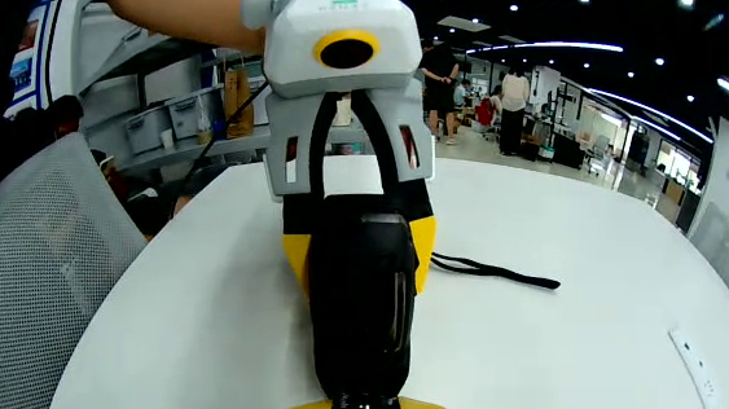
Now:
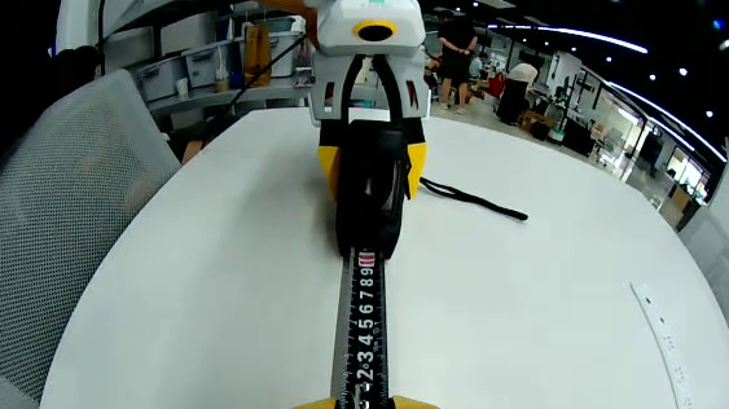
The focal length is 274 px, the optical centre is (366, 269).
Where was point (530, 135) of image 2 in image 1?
[521, 158]
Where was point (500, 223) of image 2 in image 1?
[528, 296]
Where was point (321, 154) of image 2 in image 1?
[288, 246]
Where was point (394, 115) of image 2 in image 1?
[387, 183]
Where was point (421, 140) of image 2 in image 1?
[427, 213]
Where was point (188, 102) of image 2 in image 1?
[174, 155]
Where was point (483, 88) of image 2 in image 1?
[469, 116]
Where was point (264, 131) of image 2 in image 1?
[240, 194]
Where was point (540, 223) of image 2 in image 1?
[570, 282]
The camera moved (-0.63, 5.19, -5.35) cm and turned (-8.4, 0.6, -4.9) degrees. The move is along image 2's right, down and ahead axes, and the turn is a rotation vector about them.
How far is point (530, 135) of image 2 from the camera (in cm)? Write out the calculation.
Same point in image 1: (521, 158)
Lens distortion: too large to triangulate
Depth by eye ≈ 336.6 cm
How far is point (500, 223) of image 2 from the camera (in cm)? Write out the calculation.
Same point in image 1: (528, 296)
Lens distortion: too large to triangulate
Depth by eye ≈ 25.5 cm
